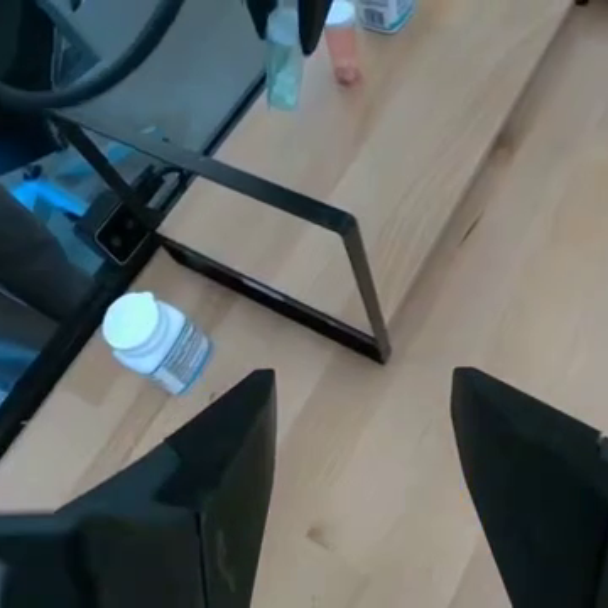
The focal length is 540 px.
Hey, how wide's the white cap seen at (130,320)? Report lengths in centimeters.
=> Roughly 3.6 centimetres.
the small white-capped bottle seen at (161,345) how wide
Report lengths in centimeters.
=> It measures about 4.9 centimetres.
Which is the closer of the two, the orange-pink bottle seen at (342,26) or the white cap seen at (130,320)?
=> The white cap sits closer.
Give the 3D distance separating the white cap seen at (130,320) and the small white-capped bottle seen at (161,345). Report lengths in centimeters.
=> Around 2.6 centimetres, point to point.
